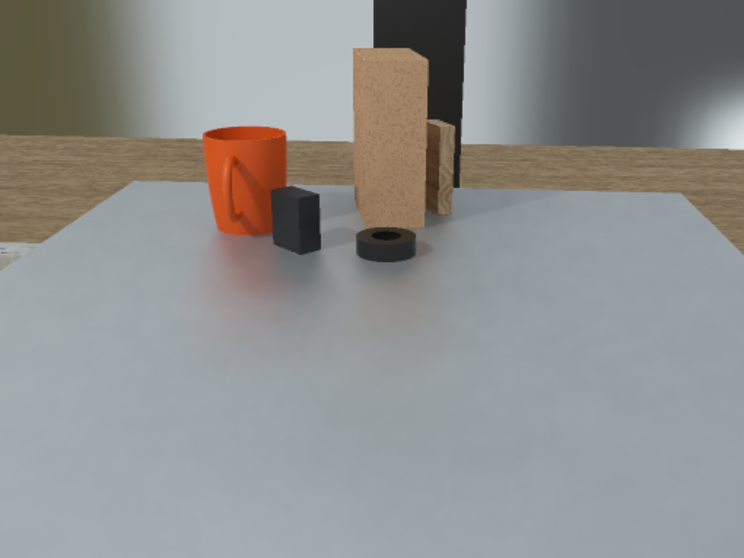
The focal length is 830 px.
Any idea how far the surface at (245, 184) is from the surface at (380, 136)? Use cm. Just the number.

15.8

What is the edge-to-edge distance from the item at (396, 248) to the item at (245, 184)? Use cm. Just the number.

11.4

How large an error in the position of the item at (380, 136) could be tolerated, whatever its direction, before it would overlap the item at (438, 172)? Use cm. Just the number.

1.3

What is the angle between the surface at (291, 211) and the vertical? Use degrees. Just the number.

0

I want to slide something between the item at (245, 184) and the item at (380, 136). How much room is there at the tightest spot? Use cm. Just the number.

8.6

